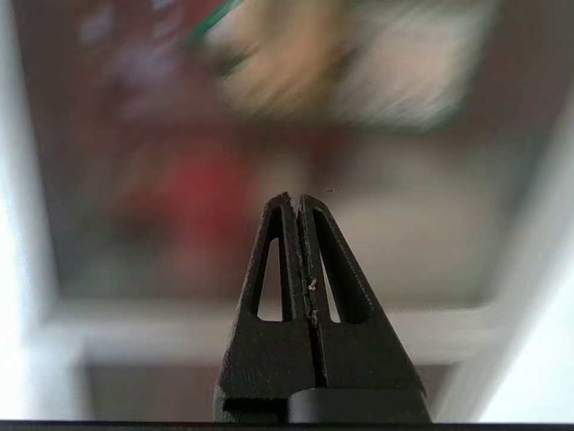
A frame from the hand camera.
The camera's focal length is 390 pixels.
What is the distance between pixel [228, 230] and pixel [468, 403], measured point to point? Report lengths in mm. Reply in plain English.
I'd say 470 millimeters.
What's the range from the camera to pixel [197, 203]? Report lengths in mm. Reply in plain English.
Looks like 430 millimeters.
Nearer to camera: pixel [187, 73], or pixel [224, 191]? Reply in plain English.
It's pixel [187, 73].
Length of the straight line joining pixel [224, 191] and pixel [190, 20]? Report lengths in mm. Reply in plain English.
It comes to 175 millimeters.
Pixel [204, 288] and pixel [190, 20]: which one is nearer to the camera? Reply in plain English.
Pixel [190, 20] is the nearer one.
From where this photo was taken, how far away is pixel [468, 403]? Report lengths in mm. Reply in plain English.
Roughly 614 millimeters from the viewpoint.
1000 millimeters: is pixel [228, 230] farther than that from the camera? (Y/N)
N
